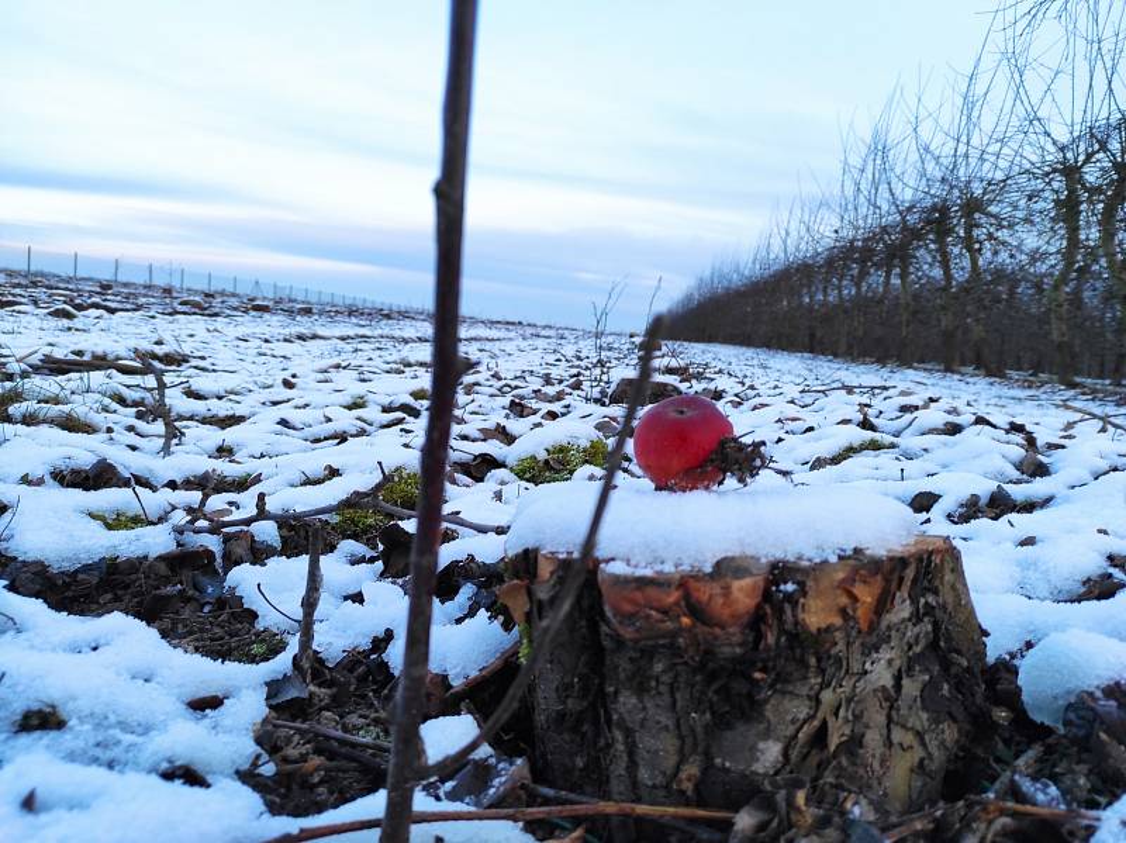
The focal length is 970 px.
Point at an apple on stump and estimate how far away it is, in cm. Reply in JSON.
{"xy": [693, 445], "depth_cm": 61.3}
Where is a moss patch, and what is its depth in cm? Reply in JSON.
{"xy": [560, 462], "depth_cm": 127.3}
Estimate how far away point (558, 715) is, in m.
0.570
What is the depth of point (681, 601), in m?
0.507
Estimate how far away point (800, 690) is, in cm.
52.9
